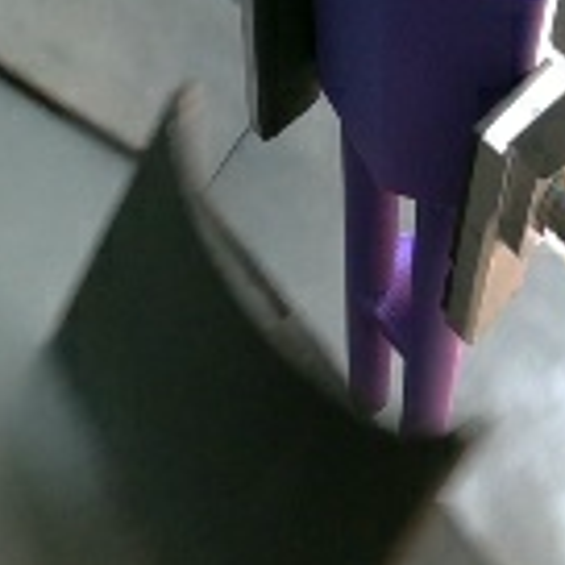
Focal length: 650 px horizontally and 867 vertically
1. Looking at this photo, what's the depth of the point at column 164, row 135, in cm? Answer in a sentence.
The range from the camera to the point at column 164, row 135 is 19.7 centimetres.
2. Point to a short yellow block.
This photo doesn't show any short yellow block.
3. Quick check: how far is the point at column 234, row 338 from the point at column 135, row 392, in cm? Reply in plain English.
Straight-line distance, the point at column 234, row 338 to the point at column 135, row 392: 3.7 centimetres.
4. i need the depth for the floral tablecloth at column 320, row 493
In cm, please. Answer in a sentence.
I can't answer that: there isn't a floral tablecloth in the photo.
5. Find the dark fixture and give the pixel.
column 230, row 413
